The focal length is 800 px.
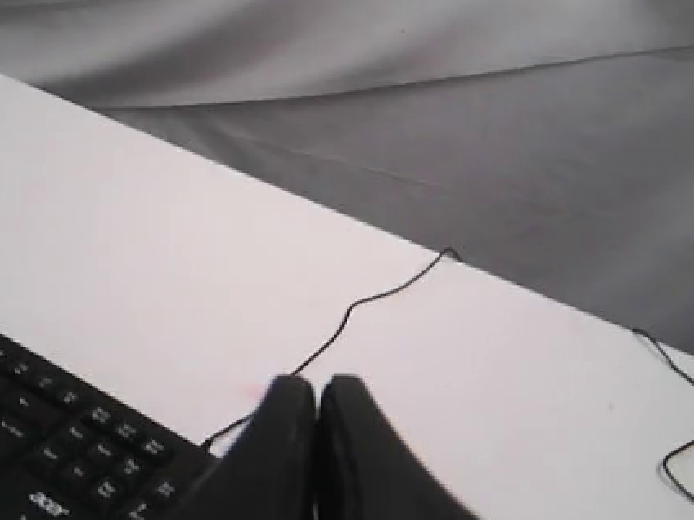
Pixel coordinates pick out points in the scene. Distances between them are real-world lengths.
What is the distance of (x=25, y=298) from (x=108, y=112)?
0.990 m

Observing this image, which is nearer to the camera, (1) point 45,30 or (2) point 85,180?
(2) point 85,180

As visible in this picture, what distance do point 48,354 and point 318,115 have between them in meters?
0.874

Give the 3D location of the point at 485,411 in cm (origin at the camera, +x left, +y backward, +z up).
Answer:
(-9.6, -57.2, -10.6)

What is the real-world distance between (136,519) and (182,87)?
1.111 meters

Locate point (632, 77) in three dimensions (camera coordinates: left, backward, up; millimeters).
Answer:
(-388, -1125, 249)

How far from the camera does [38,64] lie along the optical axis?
1.499m

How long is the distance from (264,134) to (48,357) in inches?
35.86

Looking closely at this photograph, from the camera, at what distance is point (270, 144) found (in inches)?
54.72

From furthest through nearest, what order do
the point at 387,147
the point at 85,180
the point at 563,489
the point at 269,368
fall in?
the point at 387,147
the point at 85,180
the point at 269,368
the point at 563,489

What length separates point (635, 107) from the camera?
3.737ft

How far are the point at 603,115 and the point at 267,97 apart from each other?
535 mm

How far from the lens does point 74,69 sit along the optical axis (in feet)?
4.838

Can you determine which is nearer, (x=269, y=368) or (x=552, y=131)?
(x=269, y=368)

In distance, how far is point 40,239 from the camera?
0.640 m

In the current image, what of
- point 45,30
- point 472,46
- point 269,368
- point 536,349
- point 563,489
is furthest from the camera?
point 45,30

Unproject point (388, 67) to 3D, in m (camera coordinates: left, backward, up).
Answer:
(-0.064, -1.249, 0.298)

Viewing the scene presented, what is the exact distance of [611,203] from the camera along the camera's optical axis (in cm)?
120.1

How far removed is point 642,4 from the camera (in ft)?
3.555

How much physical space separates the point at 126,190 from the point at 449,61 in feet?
2.072

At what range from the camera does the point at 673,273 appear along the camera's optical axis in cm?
120.6

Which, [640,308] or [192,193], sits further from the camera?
[640,308]

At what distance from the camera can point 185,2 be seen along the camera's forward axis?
52.46 inches
